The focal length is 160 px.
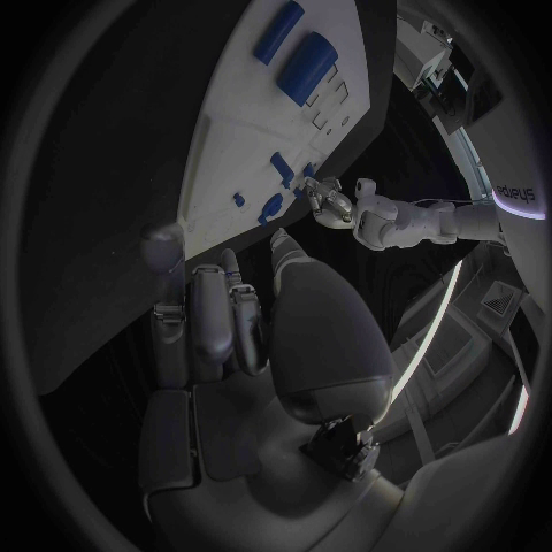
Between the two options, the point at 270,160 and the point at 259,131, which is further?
the point at 270,160

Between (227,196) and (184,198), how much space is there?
0.196ft

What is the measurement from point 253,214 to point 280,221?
0.825ft

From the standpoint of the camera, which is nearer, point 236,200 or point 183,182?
point 183,182

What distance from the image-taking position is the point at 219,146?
4.82 inches

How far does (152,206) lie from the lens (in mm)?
134

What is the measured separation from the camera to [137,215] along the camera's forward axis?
0.124 m

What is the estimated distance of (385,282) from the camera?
2.621ft

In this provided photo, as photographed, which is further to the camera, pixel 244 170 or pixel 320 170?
pixel 320 170

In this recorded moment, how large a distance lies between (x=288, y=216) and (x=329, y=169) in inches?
8.66

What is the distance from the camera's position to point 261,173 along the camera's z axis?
0.210m

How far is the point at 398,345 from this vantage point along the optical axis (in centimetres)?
177.1

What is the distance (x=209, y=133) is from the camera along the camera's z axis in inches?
4.13

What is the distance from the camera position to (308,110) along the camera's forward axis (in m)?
0.154

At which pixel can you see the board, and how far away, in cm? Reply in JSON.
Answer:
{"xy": [219, 138], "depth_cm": 11.5}

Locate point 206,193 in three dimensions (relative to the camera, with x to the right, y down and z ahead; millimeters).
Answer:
(-76, -76, 160)

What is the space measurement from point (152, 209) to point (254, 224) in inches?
10.91

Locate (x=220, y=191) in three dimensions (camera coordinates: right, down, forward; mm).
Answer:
(-65, -85, 177)
